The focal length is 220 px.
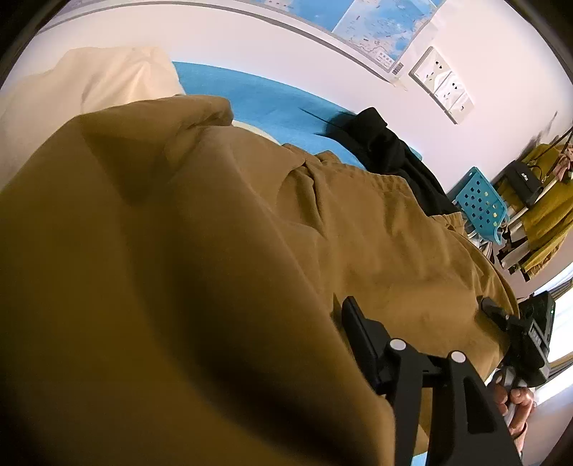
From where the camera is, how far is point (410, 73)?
0.269 metres

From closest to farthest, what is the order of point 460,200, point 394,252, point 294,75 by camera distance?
point 394,252, point 294,75, point 460,200

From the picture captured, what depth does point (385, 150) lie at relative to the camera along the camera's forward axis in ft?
0.964

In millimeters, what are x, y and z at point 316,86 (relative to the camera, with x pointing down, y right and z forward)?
(-254, 46, 290)

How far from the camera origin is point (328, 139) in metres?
0.285

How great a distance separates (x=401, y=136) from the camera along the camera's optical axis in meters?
0.422

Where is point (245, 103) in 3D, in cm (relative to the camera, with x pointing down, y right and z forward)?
(-20.4, -6.3, 26.9)

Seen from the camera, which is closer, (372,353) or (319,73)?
(372,353)

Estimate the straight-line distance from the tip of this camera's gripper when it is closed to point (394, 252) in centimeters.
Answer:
9.7

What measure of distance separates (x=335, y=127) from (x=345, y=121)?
2.2 cm

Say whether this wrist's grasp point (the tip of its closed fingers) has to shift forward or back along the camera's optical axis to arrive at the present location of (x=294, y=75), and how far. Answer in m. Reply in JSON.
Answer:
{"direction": "forward", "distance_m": 0.135}

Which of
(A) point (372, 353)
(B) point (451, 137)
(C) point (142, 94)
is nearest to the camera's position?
(A) point (372, 353)

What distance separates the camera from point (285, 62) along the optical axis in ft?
0.794

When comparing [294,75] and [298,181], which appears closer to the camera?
[298,181]

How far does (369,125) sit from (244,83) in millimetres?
208

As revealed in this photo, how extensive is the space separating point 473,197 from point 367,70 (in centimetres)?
69.1

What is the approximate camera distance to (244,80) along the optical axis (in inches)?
9.61

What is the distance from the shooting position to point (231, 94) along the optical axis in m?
0.252

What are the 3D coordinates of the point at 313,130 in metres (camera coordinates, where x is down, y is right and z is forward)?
(-0.192, 0.044, 0.340)

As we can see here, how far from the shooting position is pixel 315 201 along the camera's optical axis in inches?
5.90

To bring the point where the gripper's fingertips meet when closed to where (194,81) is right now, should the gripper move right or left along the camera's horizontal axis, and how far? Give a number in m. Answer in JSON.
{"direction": "left", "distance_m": 0.128}

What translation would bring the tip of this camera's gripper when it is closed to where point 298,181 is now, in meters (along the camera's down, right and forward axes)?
(-0.079, 0.008, 0.025)

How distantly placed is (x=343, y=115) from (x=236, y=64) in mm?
207

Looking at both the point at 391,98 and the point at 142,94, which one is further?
the point at 391,98

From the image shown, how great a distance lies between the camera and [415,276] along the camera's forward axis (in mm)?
154

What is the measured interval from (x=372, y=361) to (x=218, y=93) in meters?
0.335

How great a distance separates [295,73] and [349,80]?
3.82 inches
